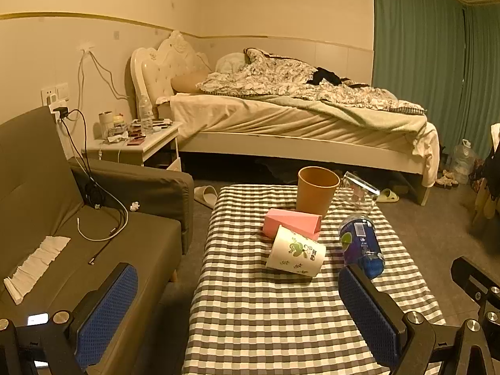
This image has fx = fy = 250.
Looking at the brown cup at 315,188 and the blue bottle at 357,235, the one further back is the brown cup.
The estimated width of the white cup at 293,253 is 0.06 metres.
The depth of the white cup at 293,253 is 0.34 metres.
